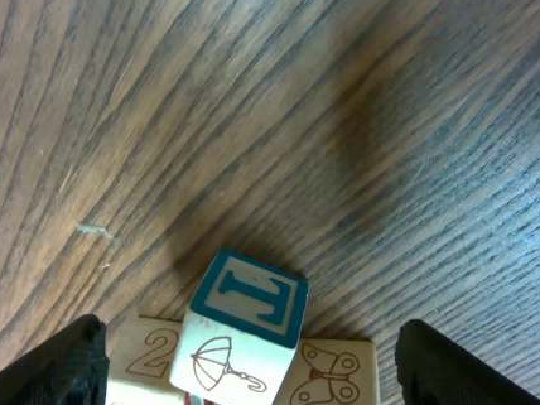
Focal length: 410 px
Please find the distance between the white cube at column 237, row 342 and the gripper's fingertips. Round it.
1cm
